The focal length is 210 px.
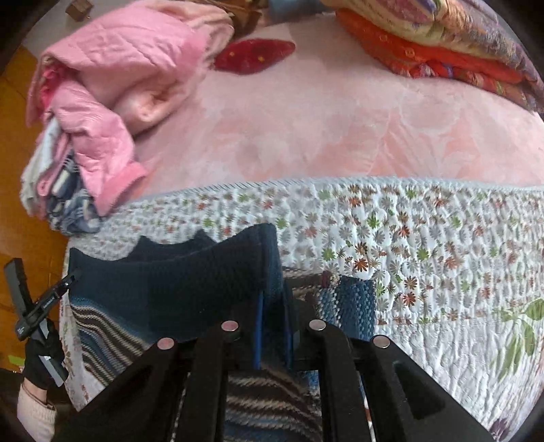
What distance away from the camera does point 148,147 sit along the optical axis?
424mm

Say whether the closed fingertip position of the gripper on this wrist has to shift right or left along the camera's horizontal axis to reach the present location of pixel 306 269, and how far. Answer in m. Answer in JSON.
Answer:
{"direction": "right", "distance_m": 0.033}

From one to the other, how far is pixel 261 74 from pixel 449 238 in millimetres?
482

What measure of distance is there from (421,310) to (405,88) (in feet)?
1.140

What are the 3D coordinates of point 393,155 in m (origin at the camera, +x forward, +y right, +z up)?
(0.213, 0.150, 0.093)

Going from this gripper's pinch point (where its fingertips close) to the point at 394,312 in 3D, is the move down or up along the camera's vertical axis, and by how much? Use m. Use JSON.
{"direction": "down", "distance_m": 0.040}

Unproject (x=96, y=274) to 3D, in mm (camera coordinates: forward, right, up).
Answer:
(182, -213, -52)

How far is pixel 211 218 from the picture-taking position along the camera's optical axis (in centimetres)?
26.5

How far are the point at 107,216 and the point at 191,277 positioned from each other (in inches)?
16.94

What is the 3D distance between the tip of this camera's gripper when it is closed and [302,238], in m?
0.099

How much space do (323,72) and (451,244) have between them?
374 millimetres

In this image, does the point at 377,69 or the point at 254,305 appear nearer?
the point at 254,305

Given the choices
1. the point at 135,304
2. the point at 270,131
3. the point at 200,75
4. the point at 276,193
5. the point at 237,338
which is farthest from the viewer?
the point at 200,75

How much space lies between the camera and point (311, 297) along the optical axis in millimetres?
169

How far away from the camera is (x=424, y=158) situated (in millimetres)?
195

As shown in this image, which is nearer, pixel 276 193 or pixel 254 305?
pixel 254 305

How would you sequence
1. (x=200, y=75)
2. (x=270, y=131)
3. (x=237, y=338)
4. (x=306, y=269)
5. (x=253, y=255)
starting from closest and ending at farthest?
(x=237, y=338) → (x=253, y=255) → (x=306, y=269) → (x=270, y=131) → (x=200, y=75)

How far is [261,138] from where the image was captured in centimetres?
29.6

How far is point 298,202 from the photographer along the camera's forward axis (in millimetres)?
235

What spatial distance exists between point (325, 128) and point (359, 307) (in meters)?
0.235

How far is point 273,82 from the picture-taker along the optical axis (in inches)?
13.86

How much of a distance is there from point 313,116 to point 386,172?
146 mm

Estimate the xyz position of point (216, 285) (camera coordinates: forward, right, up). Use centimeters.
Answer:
(12.2, -3.4, -3.3)

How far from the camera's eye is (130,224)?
0.332 m

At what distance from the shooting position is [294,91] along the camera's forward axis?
12.50 inches

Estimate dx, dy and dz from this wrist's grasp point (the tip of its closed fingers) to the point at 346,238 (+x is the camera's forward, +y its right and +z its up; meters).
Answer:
(0.073, 0.075, 0.029)

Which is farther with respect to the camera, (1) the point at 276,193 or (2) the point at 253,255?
(1) the point at 276,193
